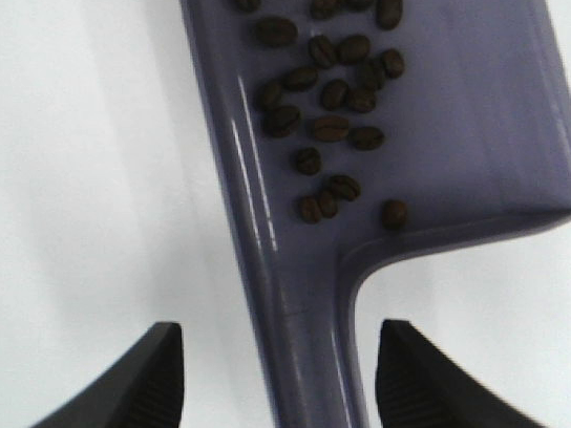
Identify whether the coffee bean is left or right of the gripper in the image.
Hmm, right.
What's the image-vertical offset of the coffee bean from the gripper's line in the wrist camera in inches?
2.0 inches up in the tool frame.
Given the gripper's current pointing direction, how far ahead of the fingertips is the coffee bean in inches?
About 2.5 inches.
